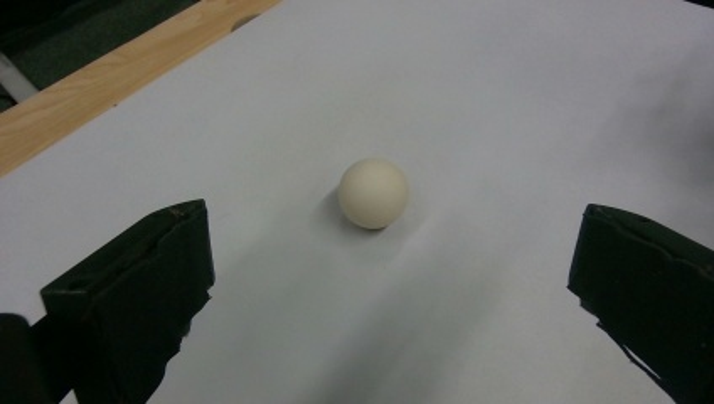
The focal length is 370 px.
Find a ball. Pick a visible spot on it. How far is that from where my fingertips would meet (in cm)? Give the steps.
Where the fingertips would meet: pixel (388, 226), depth ≈ 11.4 cm
Ball: pixel (374, 194), depth ≈ 19.4 cm
Forward = object depth − fingertip depth = 19.4 − 11.4 = 8.0 cm
Right of the fingertips ≈ 0.0 cm
Down from the fingertips ≈ -1.2 cm
Straight-line distance = √(forward² + right² + down²) = √(8.0² + 0.0² + (-1.2)²) = 8.1 cm
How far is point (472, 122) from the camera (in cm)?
26.5
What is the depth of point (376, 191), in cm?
19.5
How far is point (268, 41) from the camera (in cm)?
31.9
